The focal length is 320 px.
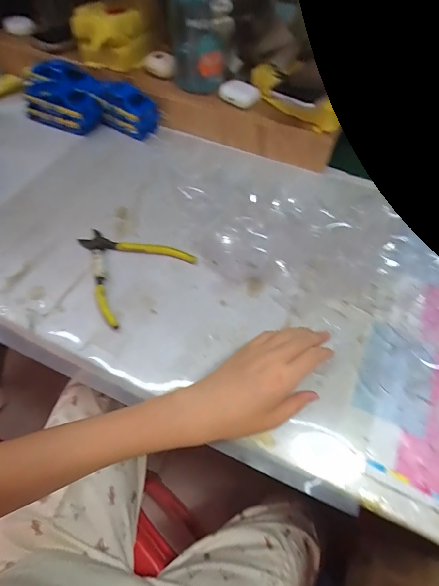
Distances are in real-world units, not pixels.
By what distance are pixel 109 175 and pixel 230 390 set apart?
40.2 cm

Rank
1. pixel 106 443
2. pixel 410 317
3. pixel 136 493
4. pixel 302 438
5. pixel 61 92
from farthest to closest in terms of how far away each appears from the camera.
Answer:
1. pixel 61 92
2. pixel 136 493
3. pixel 410 317
4. pixel 302 438
5. pixel 106 443

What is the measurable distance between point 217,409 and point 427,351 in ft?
0.82

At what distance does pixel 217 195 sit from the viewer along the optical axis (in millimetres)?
468

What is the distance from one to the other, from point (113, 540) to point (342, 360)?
1.265ft

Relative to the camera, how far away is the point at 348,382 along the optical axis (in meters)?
0.33

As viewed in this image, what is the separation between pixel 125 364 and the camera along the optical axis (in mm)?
342

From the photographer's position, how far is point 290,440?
0.30 m

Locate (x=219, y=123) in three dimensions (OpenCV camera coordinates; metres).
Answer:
(0.000, -0.288, 0.547)

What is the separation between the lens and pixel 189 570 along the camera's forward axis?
0.44 meters

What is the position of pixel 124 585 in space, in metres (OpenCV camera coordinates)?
(-0.108, 0.332, 0.365)

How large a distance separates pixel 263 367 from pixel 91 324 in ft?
0.65

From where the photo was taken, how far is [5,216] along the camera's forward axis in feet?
1.48

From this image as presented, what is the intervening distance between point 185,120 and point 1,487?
0.54 meters

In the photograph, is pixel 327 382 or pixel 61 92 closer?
pixel 327 382

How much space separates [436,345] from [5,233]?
55.3cm

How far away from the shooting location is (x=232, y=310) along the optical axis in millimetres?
381

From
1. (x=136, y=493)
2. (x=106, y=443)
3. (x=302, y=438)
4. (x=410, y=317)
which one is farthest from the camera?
(x=136, y=493)

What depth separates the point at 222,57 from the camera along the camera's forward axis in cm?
53.6

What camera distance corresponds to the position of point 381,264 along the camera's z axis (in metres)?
0.40

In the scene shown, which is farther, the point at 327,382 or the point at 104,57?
the point at 104,57

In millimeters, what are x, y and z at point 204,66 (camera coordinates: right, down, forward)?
(-25, -373, 531)

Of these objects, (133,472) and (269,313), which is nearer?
(269,313)
